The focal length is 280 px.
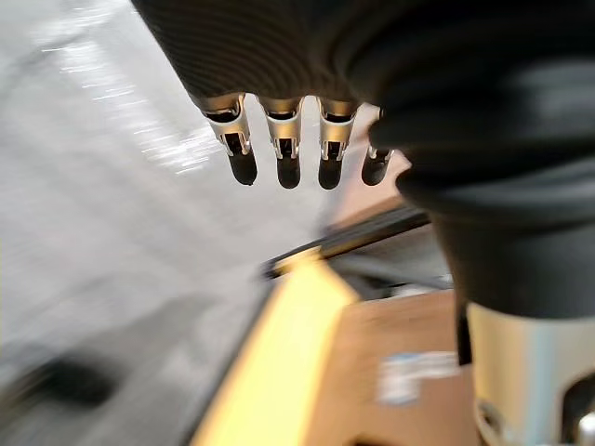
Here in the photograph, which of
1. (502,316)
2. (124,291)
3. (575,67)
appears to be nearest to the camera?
(575,67)

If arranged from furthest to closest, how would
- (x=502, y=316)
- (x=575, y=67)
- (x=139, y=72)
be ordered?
(x=139, y=72)
(x=502, y=316)
(x=575, y=67)

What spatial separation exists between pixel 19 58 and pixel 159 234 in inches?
16.12

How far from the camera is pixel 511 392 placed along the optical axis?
0.248 ft

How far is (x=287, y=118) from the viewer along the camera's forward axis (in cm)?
12.3

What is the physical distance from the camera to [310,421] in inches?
16.91

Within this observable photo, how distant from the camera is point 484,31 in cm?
4.2

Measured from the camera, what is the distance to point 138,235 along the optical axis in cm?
54.7

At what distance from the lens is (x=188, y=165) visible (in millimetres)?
652

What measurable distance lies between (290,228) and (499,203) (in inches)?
29.28

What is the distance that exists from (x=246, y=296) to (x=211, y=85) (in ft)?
2.013

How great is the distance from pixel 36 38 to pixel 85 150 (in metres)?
0.244

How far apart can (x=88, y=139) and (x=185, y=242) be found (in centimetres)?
26.5

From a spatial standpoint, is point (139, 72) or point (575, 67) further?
point (139, 72)

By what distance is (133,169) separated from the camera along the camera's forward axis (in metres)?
0.577

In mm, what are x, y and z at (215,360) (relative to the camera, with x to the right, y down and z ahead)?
(-184, 261, 567)

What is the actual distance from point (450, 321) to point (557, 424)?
0.322 m

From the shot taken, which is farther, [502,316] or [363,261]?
[363,261]

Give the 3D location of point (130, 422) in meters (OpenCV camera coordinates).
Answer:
(-0.290, 0.314, 0.461)

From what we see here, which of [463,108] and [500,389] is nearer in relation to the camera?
[463,108]

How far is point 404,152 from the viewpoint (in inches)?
2.67

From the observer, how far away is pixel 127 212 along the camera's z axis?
21.55 inches

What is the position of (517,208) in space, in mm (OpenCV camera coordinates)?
(38, -4, 51)
